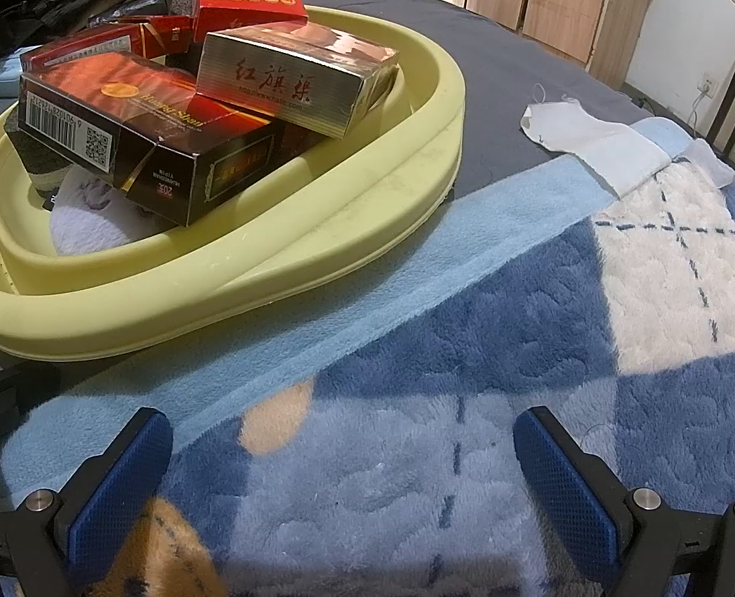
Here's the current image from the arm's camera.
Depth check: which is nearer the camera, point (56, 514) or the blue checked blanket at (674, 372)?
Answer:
point (56, 514)
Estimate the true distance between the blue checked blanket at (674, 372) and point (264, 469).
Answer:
15.6 cm
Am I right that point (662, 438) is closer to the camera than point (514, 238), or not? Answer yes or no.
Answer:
yes
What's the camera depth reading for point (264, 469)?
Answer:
11.3 cm
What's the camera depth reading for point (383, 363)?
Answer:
13.6 cm
